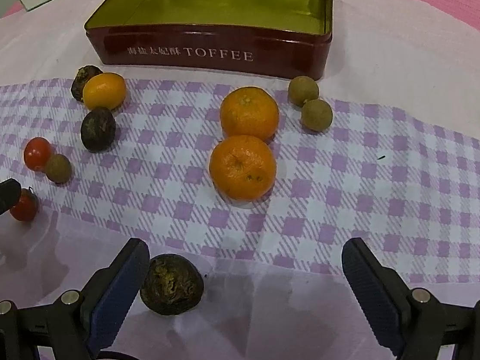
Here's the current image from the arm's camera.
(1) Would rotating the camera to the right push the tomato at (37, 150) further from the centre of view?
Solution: Yes.
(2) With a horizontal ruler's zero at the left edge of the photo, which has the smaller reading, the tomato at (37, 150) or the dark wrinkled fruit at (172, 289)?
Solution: The tomato.
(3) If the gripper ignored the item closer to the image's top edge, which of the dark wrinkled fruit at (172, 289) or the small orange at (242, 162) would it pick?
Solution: The dark wrinkled fruit.
